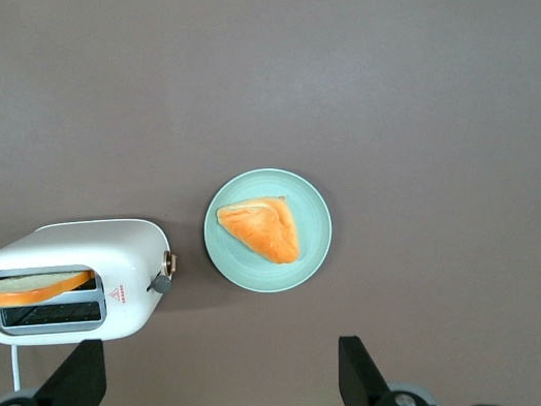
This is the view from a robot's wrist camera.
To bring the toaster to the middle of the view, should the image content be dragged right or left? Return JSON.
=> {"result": "right"}
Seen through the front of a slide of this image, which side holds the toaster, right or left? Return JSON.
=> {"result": "left"}
